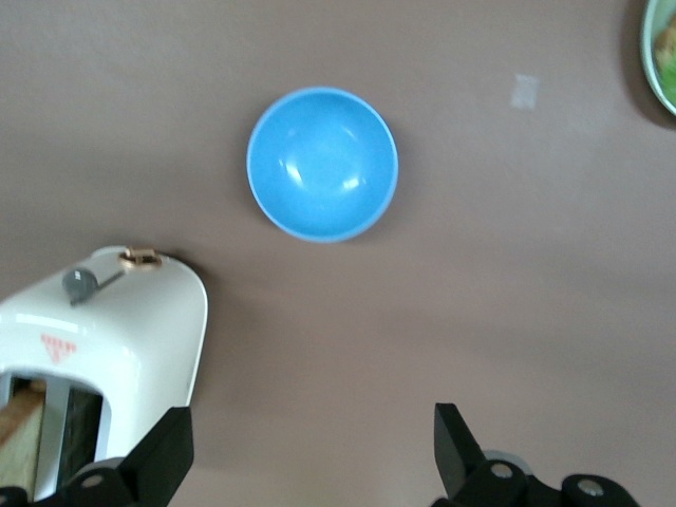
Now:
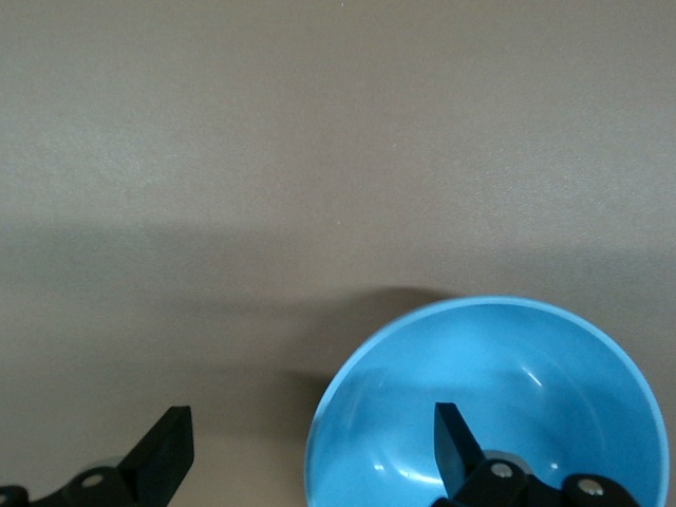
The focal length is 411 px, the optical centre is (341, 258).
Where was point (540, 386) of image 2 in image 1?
[361, 148]
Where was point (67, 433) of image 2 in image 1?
[131, 145]
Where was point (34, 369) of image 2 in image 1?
[117, 108]
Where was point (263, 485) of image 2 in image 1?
[227, 187]
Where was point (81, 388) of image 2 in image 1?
[141, 122]
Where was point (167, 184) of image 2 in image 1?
[196, 18]
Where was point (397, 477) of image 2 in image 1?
[291, 183]
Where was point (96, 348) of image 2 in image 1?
[150, 101]
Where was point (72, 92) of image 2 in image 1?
out of view
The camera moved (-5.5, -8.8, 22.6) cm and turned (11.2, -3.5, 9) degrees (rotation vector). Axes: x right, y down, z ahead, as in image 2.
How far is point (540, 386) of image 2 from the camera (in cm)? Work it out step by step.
Same point in image 1: (361, 148)
Lens distortion: small
Corrected for the turn = (361, 148) rotated by (-11.2, 3.5, -9) degrees = (374, 227)
Disparity in x = 374 - 540 = -166 px
Pixels from centre = 374 - 341 = 33 px
Depth = (focal length × move right - pixels from centre × move ahead) / disparity = (411 × (-5.5) - 33 × 22.6) / (-166) = (-2260.5 - 745.8) / (-166) = -3006.3 / (-166) = 18.1 cm
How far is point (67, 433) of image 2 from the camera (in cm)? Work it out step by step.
Same point in image 1: (131, 145)
Lens distortion: small
Corrected for the turn = (131, 145) rotated by (-11.2, 3.5, -9) degrees = (159, 260)
Disparity in y = 260 - 433 = -173 px
Pixels from centre = 260 - 258 = 2 px
Depth = (focal length × move down - pixels from centre × move ahead) / disparity = (411 × (-8.8) - 2 × 22.6) / (-173) = (-3616.8 - 45.2) / (-173) = -3662 / (-173) = 21.2 cm
